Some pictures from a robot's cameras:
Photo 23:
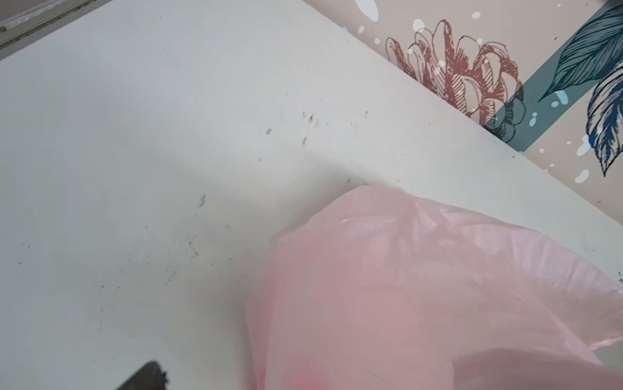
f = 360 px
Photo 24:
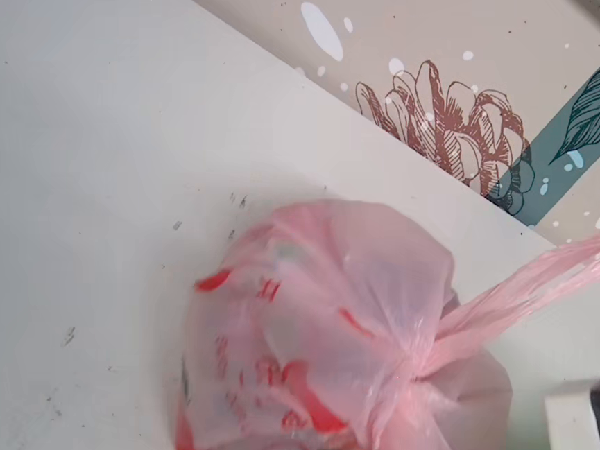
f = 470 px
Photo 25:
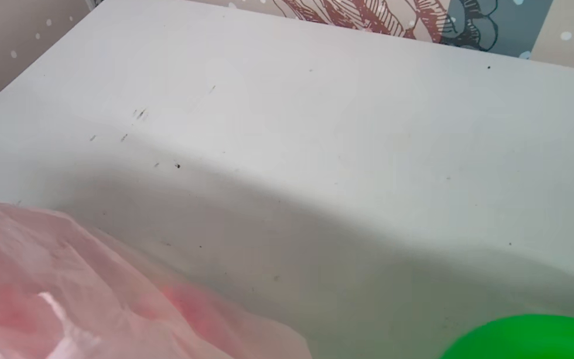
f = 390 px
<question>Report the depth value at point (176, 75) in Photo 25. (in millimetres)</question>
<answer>~489 millimeters</answer>
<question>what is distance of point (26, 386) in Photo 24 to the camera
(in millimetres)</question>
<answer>~293 millimeters</answer>
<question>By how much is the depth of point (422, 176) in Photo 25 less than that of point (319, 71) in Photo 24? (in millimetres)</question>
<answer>215 millimeters</answer>
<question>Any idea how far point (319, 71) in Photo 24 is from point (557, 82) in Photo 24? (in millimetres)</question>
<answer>~282 millimeters</answer>
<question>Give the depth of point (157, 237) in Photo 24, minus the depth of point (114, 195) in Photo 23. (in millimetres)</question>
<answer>87 millimeters</answer>
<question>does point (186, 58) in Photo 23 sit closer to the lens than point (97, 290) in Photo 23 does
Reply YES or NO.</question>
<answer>NO</answer>
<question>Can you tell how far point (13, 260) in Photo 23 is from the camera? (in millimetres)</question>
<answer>~248 millimeters</answer>
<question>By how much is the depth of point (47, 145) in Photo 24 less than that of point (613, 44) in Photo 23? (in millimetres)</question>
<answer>81 millimeters</answer>
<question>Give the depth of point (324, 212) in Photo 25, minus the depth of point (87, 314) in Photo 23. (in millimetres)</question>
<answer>109 millimeters</answer>
